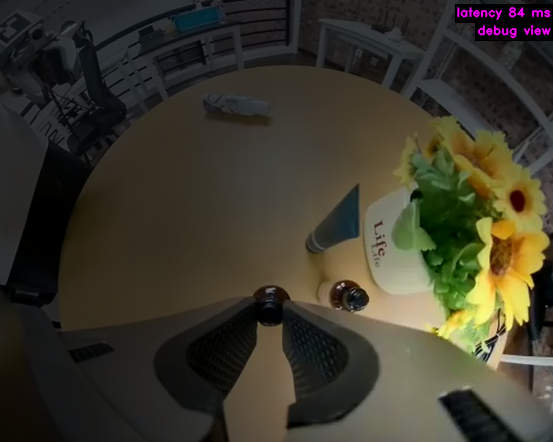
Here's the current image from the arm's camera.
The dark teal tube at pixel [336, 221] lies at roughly 12.2 centimeters from the camera.
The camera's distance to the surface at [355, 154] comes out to 26.1 centimeters.
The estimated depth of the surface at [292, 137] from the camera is 27.1 centimeters.
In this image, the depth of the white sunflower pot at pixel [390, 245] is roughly 15.5 centimeters.
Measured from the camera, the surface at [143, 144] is 27.1 centimeters away.
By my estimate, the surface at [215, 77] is 36.6 centimeters from the camera.
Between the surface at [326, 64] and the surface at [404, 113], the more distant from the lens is the surface at [326, 64].
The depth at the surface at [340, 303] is 12.7 centimeters.
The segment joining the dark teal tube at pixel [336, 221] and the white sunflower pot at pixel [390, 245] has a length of 8.2 centimeters.
